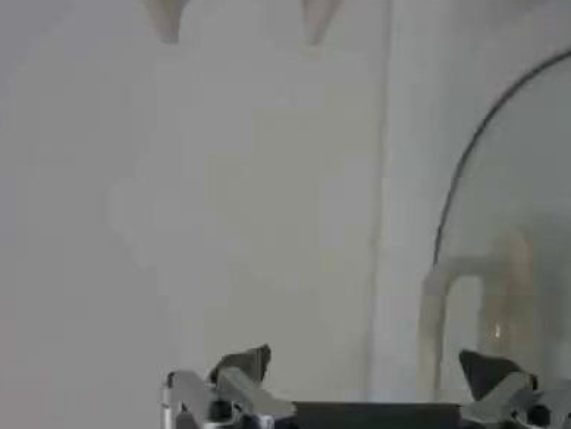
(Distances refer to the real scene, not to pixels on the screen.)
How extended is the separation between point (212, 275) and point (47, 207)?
6.89 inches

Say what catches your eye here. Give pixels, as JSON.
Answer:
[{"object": "handle", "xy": [435, 313]}]

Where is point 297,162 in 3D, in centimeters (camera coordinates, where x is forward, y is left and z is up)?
(53.1, -1.5, 5.6)

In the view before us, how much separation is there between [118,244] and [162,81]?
0.567ft

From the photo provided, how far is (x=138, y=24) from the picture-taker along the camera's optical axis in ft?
1.64

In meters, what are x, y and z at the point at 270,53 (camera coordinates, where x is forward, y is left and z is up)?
(0.515, 0.013, 0.166)

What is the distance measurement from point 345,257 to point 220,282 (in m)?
0.14

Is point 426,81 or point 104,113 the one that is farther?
point 104,113

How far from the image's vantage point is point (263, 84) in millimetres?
518

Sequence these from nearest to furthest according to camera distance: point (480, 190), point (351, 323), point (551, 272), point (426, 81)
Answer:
point (551, 272) → point (480, 190) → point (426, 81) → point (351, 323)

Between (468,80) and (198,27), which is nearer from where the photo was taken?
(468,80)

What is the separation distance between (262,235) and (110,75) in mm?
218

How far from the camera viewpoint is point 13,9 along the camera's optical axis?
19.23 inches

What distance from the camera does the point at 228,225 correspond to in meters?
0.53

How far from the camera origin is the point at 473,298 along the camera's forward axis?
0.31 metres

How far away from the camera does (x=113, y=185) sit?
0.52 metres

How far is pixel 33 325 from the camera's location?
527 millimetres

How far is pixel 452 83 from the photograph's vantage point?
0.36 metres
